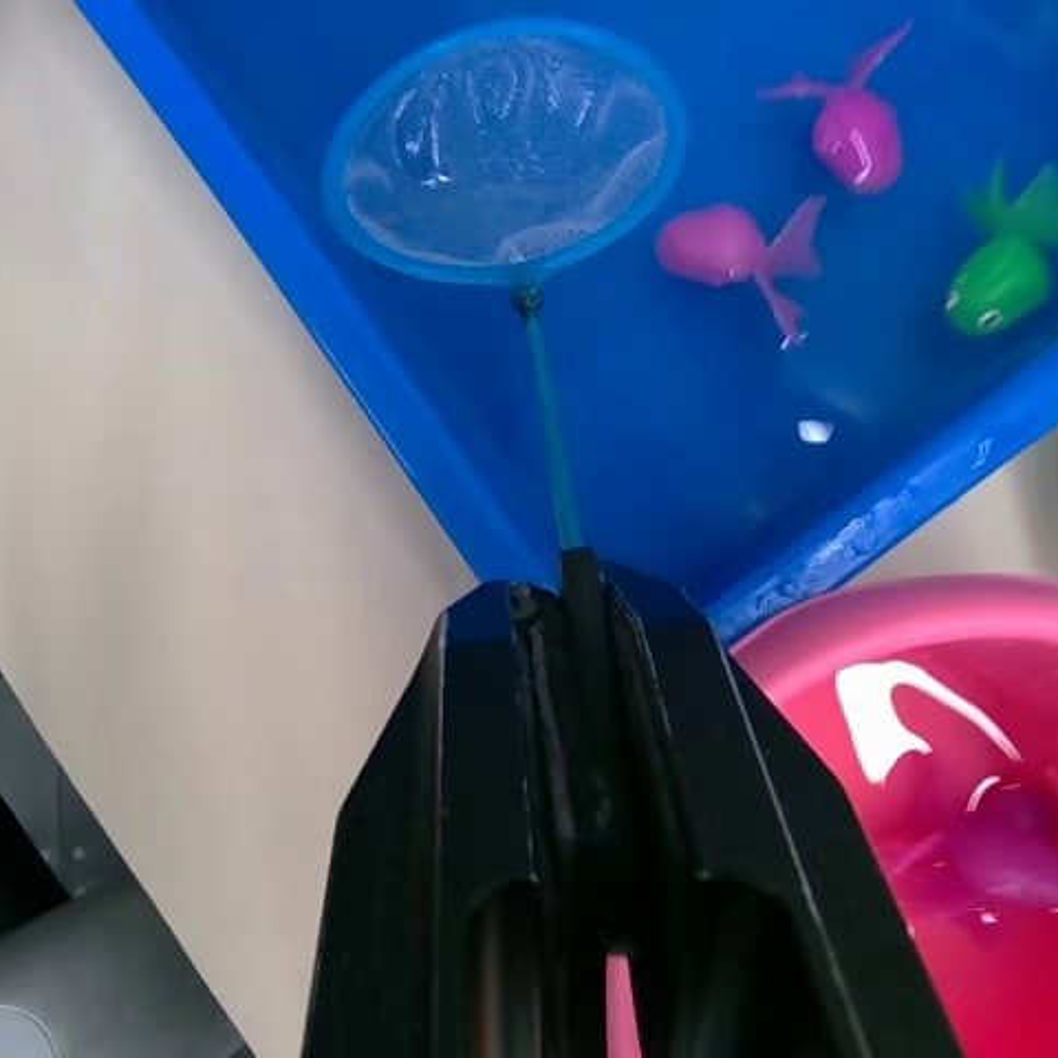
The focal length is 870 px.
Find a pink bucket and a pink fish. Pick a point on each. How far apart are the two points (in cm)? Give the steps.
Pink bucket: pixel (942, 693), depth ≈ 17.5 cm
Pink fish: pixel (717, 247), depth ≈ 19.5 cm
Offset across the image ≈ 10.6 cm
Depth offset = 19.5 - 17.5 = 2.0 cm
Distance = √(offset across the image² + depth offset²) = √(10.6² + 2.0²) = 10.8 cm
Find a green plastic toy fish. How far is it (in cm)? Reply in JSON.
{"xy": [1001, 285], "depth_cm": 18.2}
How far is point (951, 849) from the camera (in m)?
0.177
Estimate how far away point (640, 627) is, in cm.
7.4
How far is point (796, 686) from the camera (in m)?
0.123
